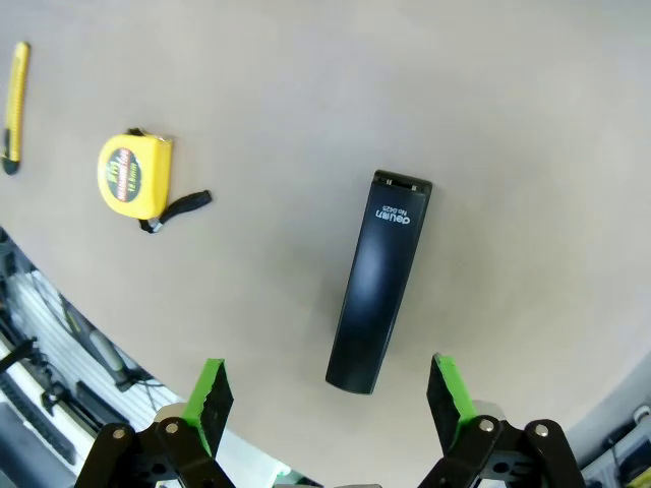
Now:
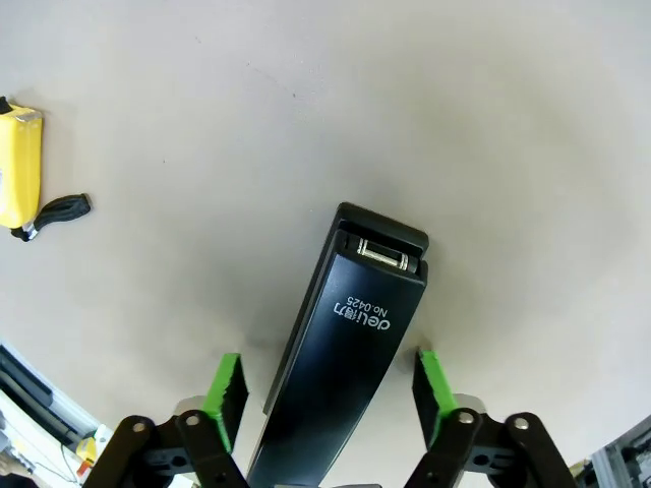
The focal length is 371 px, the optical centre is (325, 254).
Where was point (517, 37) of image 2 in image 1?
[460, 55]
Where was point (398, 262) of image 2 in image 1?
[410, 188]
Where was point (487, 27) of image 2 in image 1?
[441, 54]
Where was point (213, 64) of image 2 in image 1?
[292, 99]
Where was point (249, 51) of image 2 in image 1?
[313, 89]
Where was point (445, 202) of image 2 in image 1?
[438, 161]
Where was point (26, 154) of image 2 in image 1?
[162, 164]
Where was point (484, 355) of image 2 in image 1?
[493, 272]
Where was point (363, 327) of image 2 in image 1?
[394, 224]
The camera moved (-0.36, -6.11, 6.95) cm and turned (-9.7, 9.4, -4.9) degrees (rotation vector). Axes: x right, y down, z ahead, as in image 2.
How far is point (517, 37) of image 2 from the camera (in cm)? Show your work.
Match in image 1: (460, 55)
Lens distortion: too large to triangulate
Depth by eye ≈ 8.7 cm
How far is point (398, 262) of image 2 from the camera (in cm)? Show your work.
Match in image 1: (410, 188)
Lens distortion: small
Corrected for the turn = (410, 188) rotated by (9.7, -9.4, 4.9) degrees = (358, 128)
Disparity in y = 128 − 262 = -134 px
Pixels from centre = 128 − 254 = -126 px
Depth = (focal length × move down − pixels from centre × move ahead) / disparity = (371 × (-6.11) − (-126) × 6.95) / (-134) = (-2266.81 − (-875.7)) / (-134) = -1391.11 / (-134) = 10.4 cm
